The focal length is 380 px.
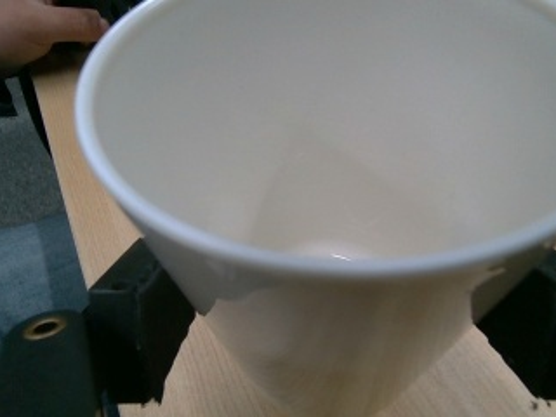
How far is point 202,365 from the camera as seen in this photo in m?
0.164

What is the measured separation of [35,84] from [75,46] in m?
0.052

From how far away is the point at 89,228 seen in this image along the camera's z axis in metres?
0.213

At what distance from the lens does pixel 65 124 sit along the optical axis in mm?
271

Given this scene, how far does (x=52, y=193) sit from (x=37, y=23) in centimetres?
91.5

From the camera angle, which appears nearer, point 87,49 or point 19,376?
point 19,376

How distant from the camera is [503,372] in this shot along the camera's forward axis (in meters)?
0.155

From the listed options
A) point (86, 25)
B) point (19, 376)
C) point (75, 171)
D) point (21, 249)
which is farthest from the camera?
point (21, 249)

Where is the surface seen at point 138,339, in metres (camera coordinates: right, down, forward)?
(-0.023, 0.022, 0.064)

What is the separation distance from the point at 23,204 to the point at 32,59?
0.916 metres

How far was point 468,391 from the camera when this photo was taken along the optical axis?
0.151 m

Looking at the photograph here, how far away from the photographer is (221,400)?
155 mm

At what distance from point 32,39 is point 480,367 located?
352mm

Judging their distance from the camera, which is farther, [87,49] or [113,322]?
[87,49]

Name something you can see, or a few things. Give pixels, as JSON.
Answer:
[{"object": "cup", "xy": [362, 174]}]

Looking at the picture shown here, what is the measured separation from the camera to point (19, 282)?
0.946 feet

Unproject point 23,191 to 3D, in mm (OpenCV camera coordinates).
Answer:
(-711, -46, 1083)

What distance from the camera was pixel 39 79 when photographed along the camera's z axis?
1.009 ft
